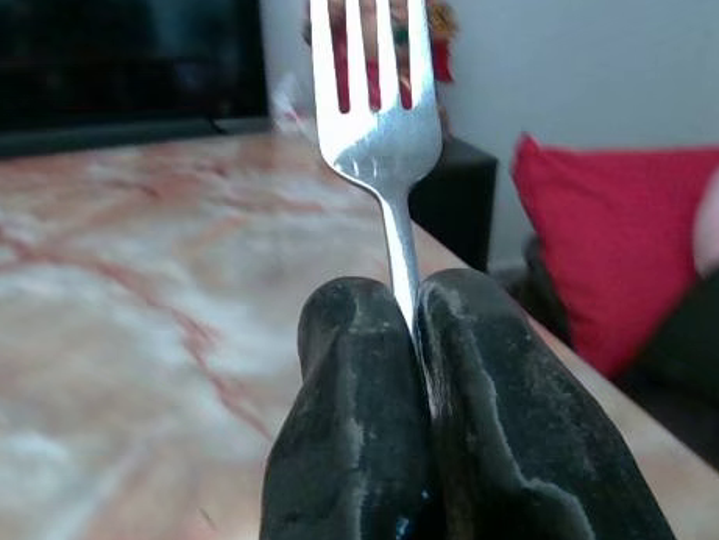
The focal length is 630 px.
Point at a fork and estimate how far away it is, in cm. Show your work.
Location: (386, 147)
Endpoints: (320, 146), (439, 139)
Span in pixels = √((439 - 320)² + (146 - 139)²) = 119 px
Actual span ≈ 2.2 cm
Distance from the camera = focal length · actual span / span in pixels = 630 · 2.2 / 119 = 11.6 cm
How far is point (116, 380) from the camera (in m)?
0.33
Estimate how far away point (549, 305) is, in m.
0.86
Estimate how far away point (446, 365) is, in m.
0.07
